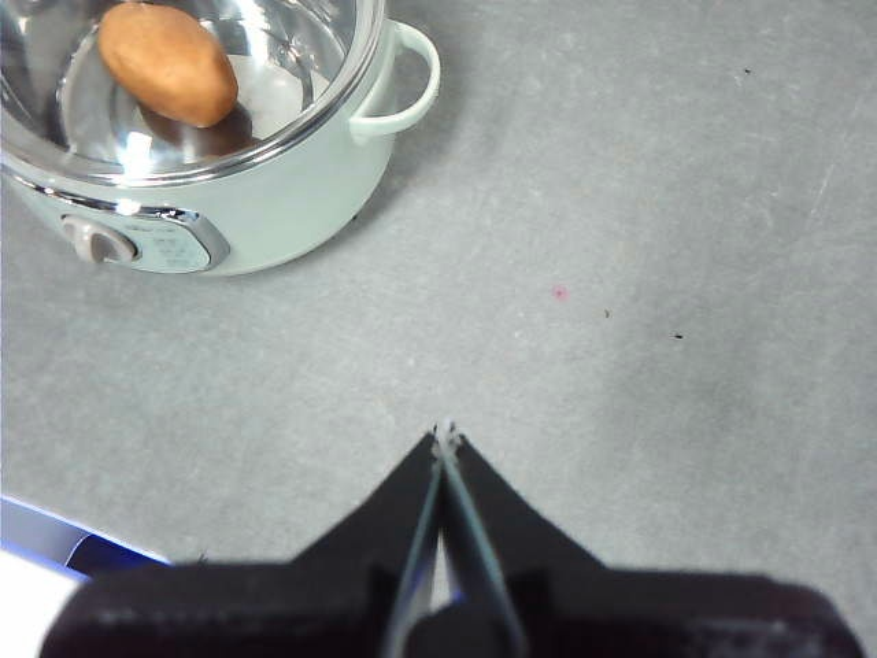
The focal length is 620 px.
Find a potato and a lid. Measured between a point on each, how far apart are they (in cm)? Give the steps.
Potato: at (171, 65), depth: about 35.9 cm
Lid: at (299, 54), depth: about 44.1 cm
Difference in the image plane: about 6.9 cm
Depth difference = 44.1 - 35.9 = 8.2 cm
Straight-line distance = sqrt(difference in the image plane^2 + depth difference^2) = sqrt(6.9^2 + 8.2^2) = 10.7 cm
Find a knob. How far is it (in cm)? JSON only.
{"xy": [96, 243], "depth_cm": 33.6}
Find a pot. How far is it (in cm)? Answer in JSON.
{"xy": [151, 192], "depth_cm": 30.7}
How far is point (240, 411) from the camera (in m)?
0.41
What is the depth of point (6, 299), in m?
0.42
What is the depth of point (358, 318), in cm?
43.2
